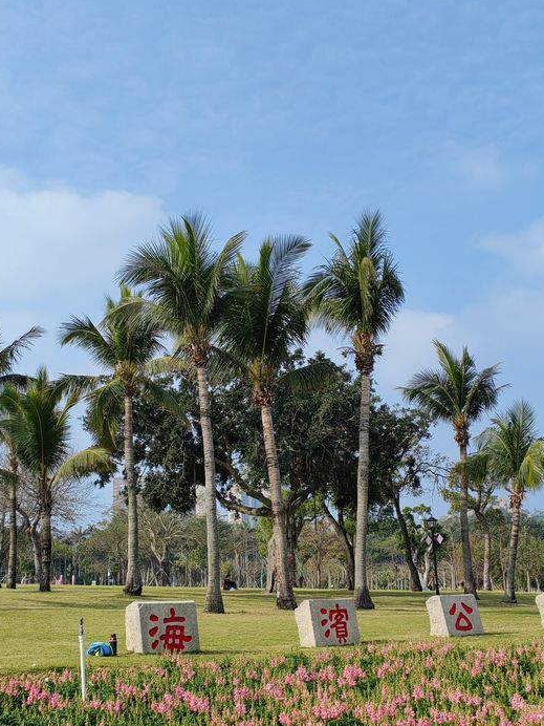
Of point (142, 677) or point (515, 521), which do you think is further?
point (515, 521)

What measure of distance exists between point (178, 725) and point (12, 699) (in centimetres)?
255

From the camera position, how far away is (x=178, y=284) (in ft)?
76.4

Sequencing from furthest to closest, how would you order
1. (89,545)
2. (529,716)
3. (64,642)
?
(89,545) → (64,642) → (529,716)

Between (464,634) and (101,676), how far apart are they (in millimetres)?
9488

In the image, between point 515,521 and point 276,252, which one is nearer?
point 276,252

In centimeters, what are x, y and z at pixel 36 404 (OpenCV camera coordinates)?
(-993, 174, 3182)

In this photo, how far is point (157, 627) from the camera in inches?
528

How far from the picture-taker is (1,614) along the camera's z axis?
67.9ft

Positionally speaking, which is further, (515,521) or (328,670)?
(515,521)

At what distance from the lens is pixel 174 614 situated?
13.7m

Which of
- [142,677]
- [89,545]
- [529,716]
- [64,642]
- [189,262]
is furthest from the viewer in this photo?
[89,545]

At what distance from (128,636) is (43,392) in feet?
66.6

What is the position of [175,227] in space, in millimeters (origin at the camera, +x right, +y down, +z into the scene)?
(-3015, -4241, 23751)

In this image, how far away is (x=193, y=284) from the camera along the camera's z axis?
77.1 ft

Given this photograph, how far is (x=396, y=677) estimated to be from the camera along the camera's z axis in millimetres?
11203

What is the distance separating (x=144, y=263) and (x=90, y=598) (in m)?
13.3

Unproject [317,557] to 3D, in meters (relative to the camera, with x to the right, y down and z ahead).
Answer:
(4.20, 18.13, 70.60)

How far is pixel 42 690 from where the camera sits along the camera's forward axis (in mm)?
9886

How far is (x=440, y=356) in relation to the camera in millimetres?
34049

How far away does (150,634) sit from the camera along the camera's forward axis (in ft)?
43.7

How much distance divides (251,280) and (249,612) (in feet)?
35.6

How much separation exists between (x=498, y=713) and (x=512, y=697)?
1.40m
